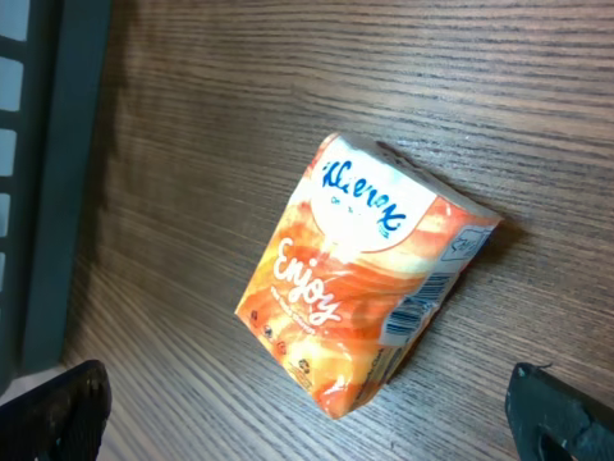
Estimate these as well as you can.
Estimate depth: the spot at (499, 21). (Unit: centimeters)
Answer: 11.7 centimeters
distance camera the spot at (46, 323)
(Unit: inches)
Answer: 11.2 inches
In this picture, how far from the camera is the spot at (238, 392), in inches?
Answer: 7.4 inches
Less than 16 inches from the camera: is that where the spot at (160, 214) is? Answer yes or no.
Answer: yes
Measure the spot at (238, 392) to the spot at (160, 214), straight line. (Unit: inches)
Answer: 3.9 inches
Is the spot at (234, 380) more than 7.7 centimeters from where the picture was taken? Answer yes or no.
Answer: yes
